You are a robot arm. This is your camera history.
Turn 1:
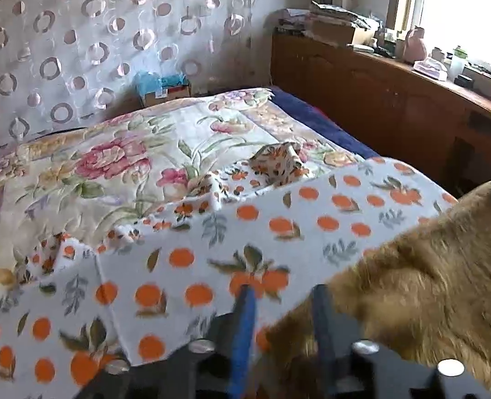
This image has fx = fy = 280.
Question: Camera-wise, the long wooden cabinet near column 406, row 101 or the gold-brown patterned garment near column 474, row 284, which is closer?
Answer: the gold-brown patterned garment

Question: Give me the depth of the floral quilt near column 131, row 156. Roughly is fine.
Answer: about 88 centimeters

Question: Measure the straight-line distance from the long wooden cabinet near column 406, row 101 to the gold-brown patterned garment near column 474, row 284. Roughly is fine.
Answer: about 129 centimeters

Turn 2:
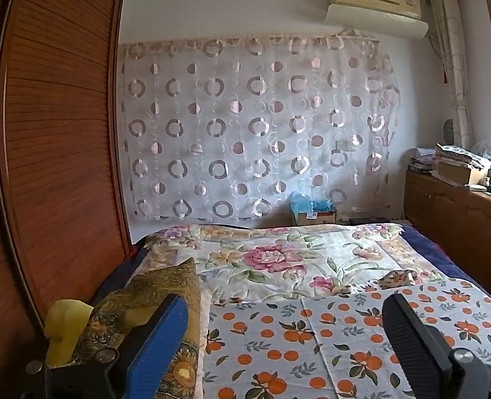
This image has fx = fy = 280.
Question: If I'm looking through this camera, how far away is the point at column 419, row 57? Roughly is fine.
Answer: about 189 centimeters

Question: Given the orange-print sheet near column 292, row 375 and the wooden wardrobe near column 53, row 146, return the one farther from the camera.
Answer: the wooden wardrobe

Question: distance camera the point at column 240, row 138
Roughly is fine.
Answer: about 208 centimeters

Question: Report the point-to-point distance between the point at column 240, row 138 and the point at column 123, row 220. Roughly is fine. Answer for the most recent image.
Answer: about 111 centimeters

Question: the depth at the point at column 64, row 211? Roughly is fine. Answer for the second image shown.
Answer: about 81 centimeters

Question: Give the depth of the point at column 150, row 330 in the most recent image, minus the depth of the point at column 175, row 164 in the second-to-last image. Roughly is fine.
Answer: -74 centimeters

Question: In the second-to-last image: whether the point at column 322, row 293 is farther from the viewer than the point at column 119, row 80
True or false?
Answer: false

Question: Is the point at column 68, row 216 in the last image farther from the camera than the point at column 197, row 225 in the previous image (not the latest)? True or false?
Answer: true

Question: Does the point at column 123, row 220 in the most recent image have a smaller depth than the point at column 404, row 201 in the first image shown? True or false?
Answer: false

